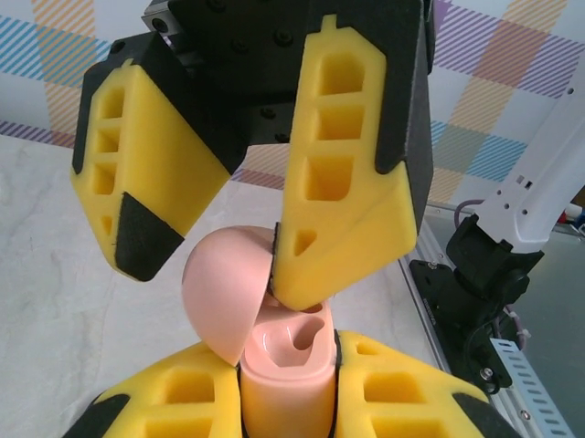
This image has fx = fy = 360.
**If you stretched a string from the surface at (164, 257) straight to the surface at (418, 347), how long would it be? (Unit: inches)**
approx 15.7 inches

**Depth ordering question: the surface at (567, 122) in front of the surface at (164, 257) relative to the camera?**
no

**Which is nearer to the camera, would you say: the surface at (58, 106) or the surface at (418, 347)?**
The nearer one is the surface at (418, 347).

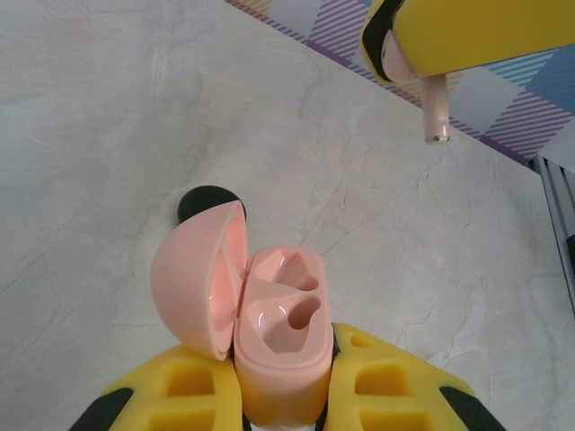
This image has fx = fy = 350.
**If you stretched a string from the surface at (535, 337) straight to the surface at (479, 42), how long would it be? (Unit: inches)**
approx 12.6 inches

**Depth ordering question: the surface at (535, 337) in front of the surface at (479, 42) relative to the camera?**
no

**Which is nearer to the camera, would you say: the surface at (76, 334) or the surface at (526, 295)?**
The nearer one is the surface at (76, 334).

